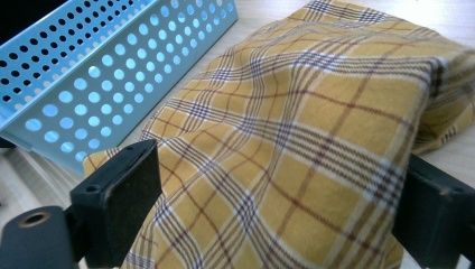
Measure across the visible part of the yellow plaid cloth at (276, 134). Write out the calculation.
Physical size ≈ 20.8 cm
Opposite edges: (142, 134), (453, 134)
Size in pixels = 453 - 142 = 311 px
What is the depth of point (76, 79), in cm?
19.3
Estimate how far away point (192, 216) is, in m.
0.109
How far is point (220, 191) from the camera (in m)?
0.106
